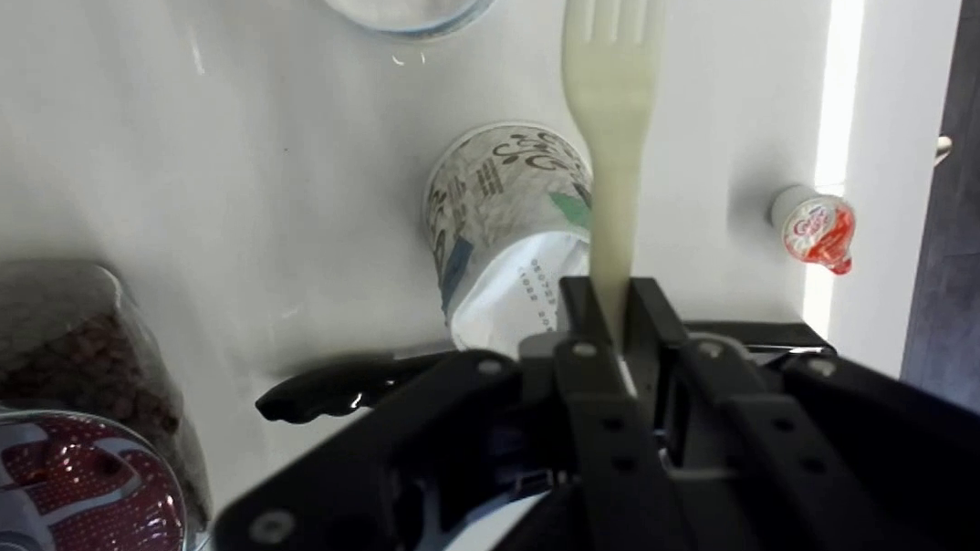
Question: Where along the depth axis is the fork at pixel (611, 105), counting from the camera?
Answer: 16.4 centimeters.

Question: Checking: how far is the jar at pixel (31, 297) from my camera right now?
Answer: 26.8 centimeters.

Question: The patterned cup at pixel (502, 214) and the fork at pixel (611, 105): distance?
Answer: 8.7 centimeters.

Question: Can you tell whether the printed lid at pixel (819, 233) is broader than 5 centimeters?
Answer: No.

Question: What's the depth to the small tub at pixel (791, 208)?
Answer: 32.1 centimeters.

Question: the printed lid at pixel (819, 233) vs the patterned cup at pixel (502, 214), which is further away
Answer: The printed lid.

